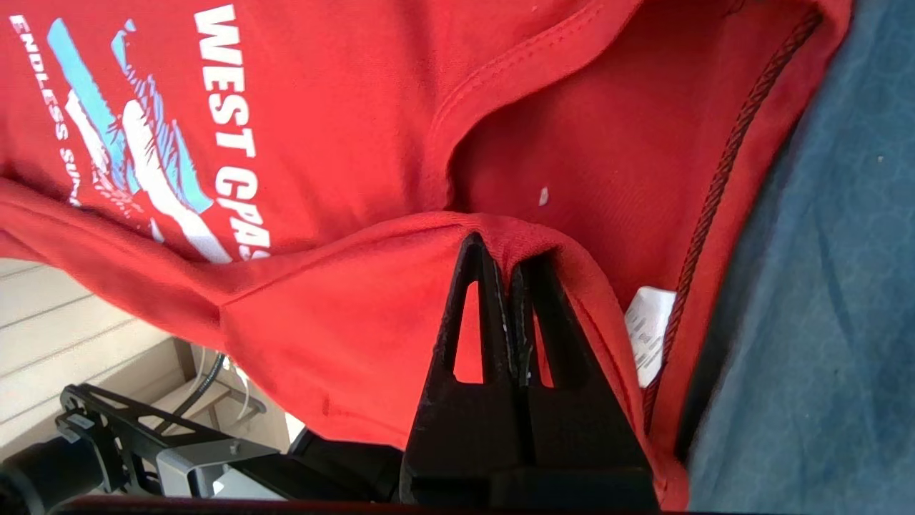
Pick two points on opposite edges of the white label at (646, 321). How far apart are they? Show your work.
Real size ≈ 2.7 cm
Edge pixels: (636, 369), (654, 288)
Size in the image = √((654 − 636)² + (369 − 288)²) = 83 px
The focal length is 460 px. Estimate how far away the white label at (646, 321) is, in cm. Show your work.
Distance from the camera = focal length × real size ÷ size in the image = 460 × 2.7 ÷ 83 = 15.0 cm
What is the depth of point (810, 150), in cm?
10.4
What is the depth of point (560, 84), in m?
0.133
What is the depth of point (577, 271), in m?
0.125
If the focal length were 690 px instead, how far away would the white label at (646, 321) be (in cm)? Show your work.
Distance from the camera = focal length × real size ÷ size in the image = 690 × 2.7 ÷ 83 = 22.4 cm
